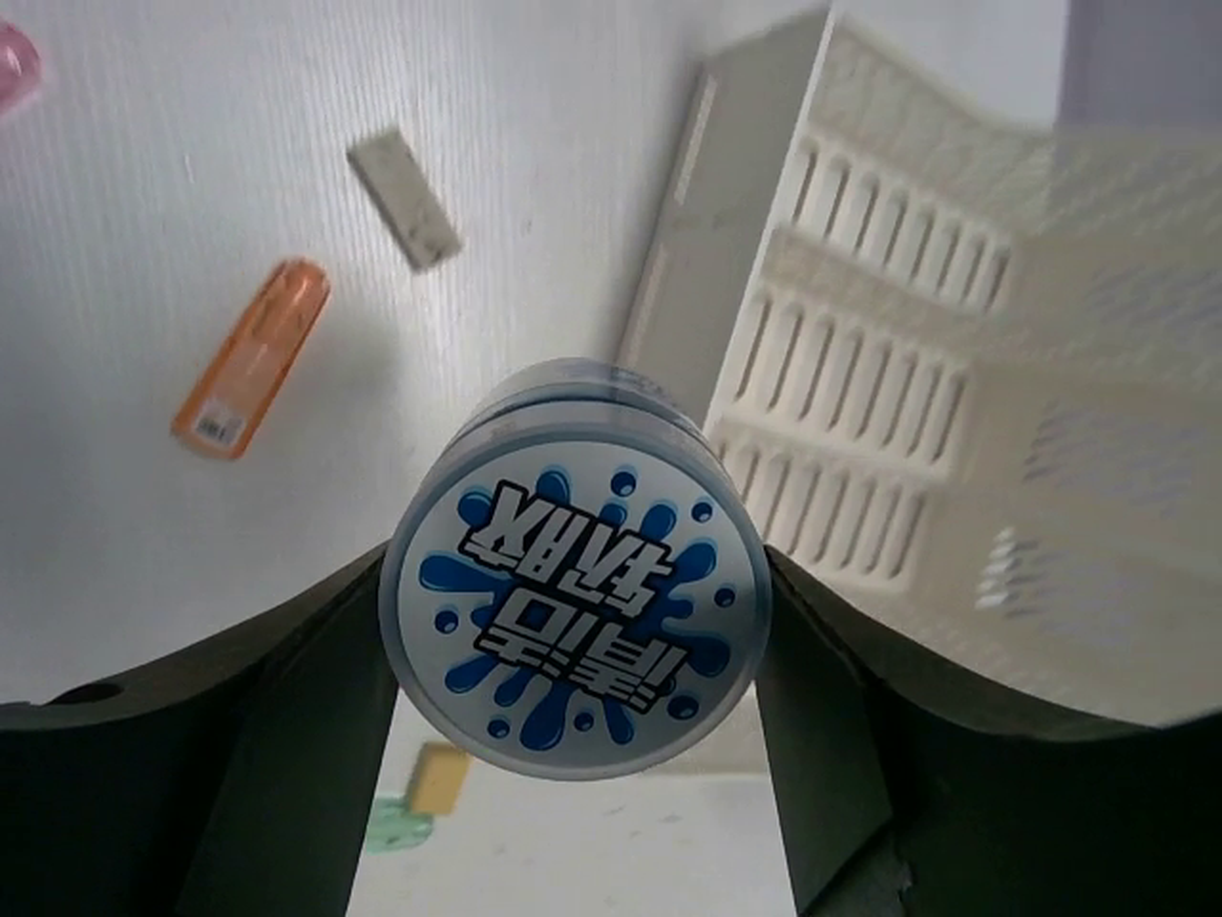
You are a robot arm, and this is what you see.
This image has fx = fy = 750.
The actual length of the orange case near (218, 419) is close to 8.5 cm.
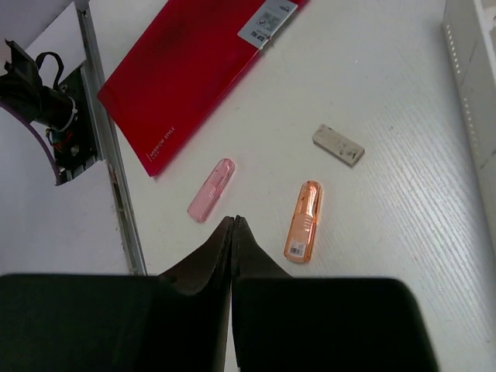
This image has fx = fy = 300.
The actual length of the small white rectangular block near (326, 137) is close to 5.5 cm.
